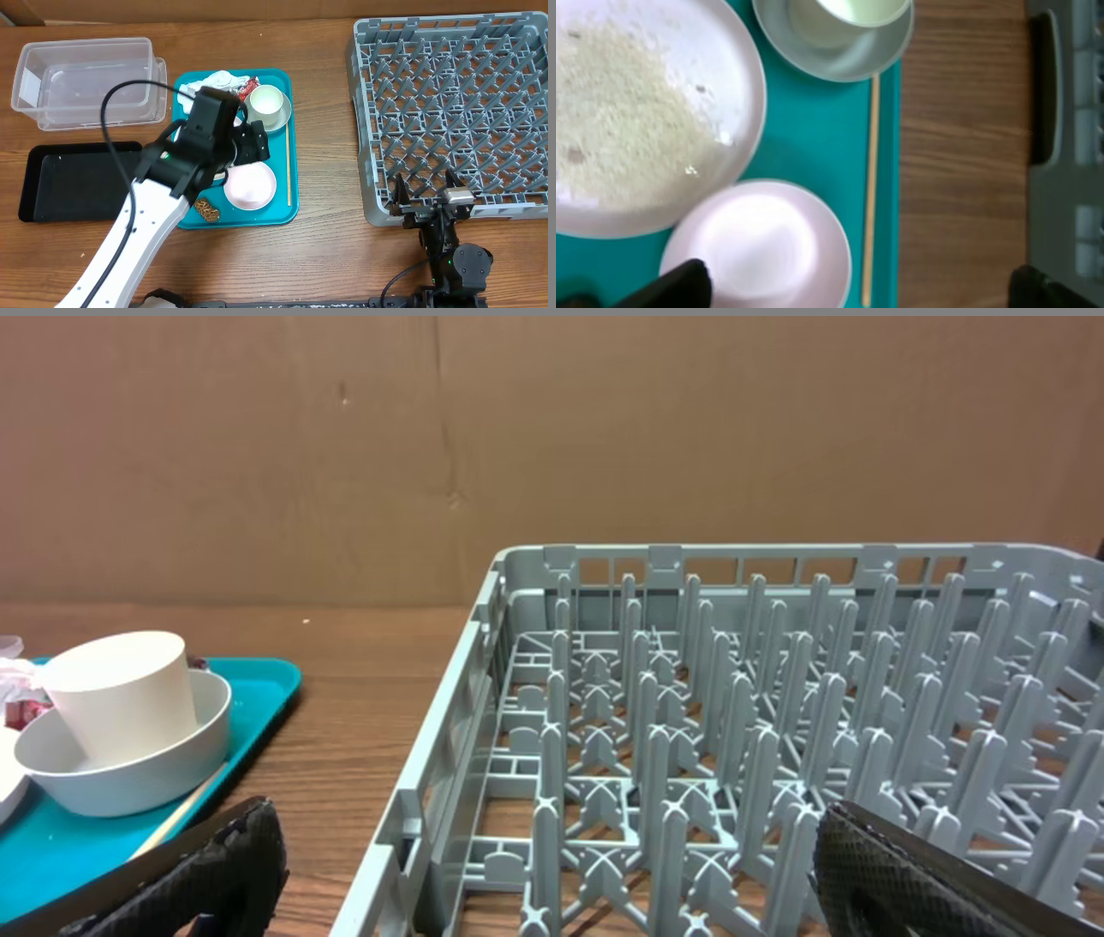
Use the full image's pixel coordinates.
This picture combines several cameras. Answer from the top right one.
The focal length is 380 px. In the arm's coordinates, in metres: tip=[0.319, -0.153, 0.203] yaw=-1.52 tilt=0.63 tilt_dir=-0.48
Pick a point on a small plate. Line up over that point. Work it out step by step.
Small plate: pixel (761, 263)
Where the gripper would land: (768, 212)
Error right in the image ≈ -0.002 m
Error up in the image ≈ -0.037 m
Image right, in the arm's axes = (cos(yaw), sin(yaw)) = (cos(-1.52), sin(-1.52)) = (0.051, -0.999)
Image up, in the arm's axes = (-sin(yaw), cos(yaw)) = (0.999, 0.051)
Move = error right × image right + error up × image up = -0.002 × (0.051, -0.999) + (-0.037) × (0.999, 0.051) = (-0.037, 0.000) m
New position = tip + move = (0.319, -0.153) + (-0.037, 0.000) = (0.282, -0.153) m
Length of the move = √((-0.037)² + 0.000²) = 0.037 m
Lined up before the move (within 0.02 m)? 0.037 ≥ 0.02, so no
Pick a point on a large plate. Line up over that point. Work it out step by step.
Large plate: pixel (714, 40)
Where the gripper would land: (768, 212)
Error right in the image ≈ -0.040 m
Error up in the image ≈ 0.122 m
Image right, in the arm's axes = (cos(yaw), sin(yaw)) = (cos(-1.52), sin(-1.52)) = (0.051, -0.999)
Image up, in the arm's axes = (-sin(yaw), cos(yaw)) = (0.999, 0.051)
Move = error right × image right + error up × image up = -0.040 × (0.051, -0.999) + 0.122 × (0.999, 0.051) = (0.120, 0.046) m
New position = tip + move = (0.319, -0.153) + (0.120, 0.046) = (0.439, -0.107) m
Length of the move = √(0.120² + 0.046²) = 0.129 m
Lined up before the move (within 0.02 m)? 0.129 ≥ 0.02, so no
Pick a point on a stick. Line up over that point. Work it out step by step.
Stick: pixel (871, 188)
Where the gripper would land: (768, 212)
Error right in the image ≈ 0.087 m
Error up in the image ≈ 0.017 m
Image right, in the arm's axes = (cos(yaw), sin(yaw)) = (cos(-1.52), sin(-1.52)) = (0.051, -0.999)
Image up, in the arm's axes = (-sin(yaw), cos(yaw)) = (0.999, 0.051)
Move = error right × image right + error up × image up = 0.087 × (0.051, -0.999) + 0.017 × (0.999, 0.051) = (0.021, -0.086) m
New position = tip + move = (0.319, -0.153) + (0.021, -0.086) = (0.340, -0.239) m
Length of the move = √(0.021² + (-0.086)²) = 0.089 m
Lined up before the move (within 0.02 m)? 0.089 ≥ 0.02, so no
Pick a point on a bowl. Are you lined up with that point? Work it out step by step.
Bowl: pixel (784, 46)
Where the gripper would land: (768, 212)
Error right in the image ≈ 0.005 m
Error up in the image ≈ 0.114 m
Image right, in the arm's axes = (cos(yaw), sin(yaw)) = (cos(-1.52), sin(-1.52)) = (0.051, -0.999)
Image up, in the arm's axes = (-sin(yaw), cos(yaw)) = (0.999, 0.051)
Move = error right × image right + error up × image up = 0.005 × (0.051, -0.999) + 0.114 × (0.999, 0.051) = (0.114, 0.001) m
New position = tip + move = (0.319, -0.153) + (0.114, 0.001) = (0.433, -0.152) m
Length of the move = √(0.114² + 0.001²) = 0.114 m
Lined up (within 0.02 m)? 0.114 ≥ 0.02, so no
